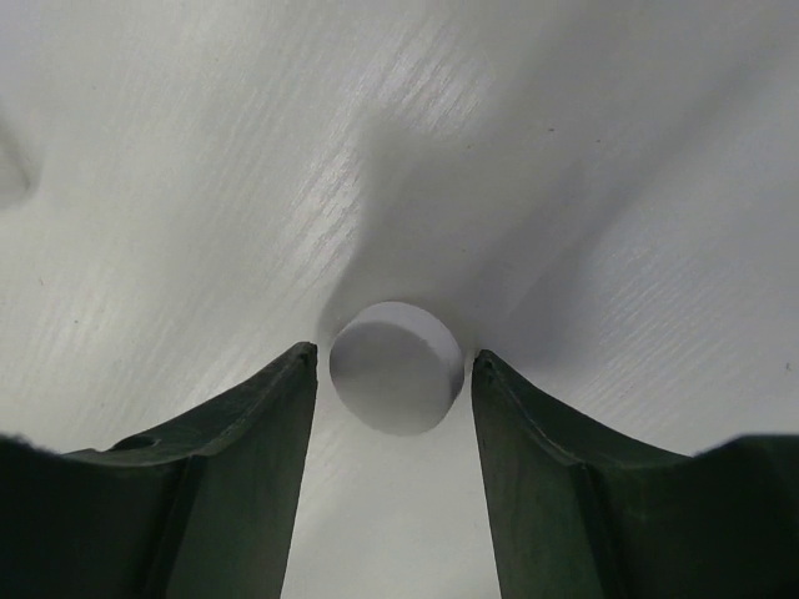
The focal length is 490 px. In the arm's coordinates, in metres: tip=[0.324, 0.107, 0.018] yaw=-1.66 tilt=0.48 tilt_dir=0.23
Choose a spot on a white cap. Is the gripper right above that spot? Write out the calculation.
White cap: at (395, 358)
Spot straight below the gripper: (392, 358)
Gap right in the image ≈ 0.003 m
Gap up in the image ≈ 0.004 m
Image right, in the arm's axes = (cos(yaw), sin(yaw)) = (cos(-1.66), sin(-1.66)) = (-0.089, -0.996)
Image up, in the arm's axes = (-sin(yaw), cos(yaw)) = (0.996, -0.089)
Move = gap right · image right + gap up · image up = 0.003 · (-0.089, -0.996) + 0.004 · (0.996, -0.089) = (0.004, -0.003) m
Target = tip + move = (0.324, 0.107) + (0.004, -0.003) = (0.328, 0.104) m
Distance to move = √(0.004² + (-0.003)²) = 0.005 m
Lined up (within 0.02 m)? 0.005 < 0.02, so yes
